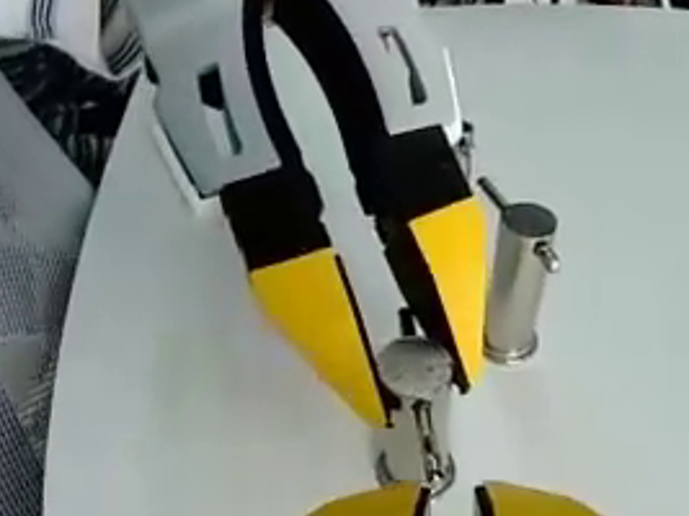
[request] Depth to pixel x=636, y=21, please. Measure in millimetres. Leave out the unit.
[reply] 540
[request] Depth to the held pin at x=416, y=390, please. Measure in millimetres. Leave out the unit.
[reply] 128
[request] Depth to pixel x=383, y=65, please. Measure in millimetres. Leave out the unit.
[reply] 141
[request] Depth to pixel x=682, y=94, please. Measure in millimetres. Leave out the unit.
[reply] 390
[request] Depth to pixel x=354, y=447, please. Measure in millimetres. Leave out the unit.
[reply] 186
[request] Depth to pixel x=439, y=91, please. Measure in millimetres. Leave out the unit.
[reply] 143
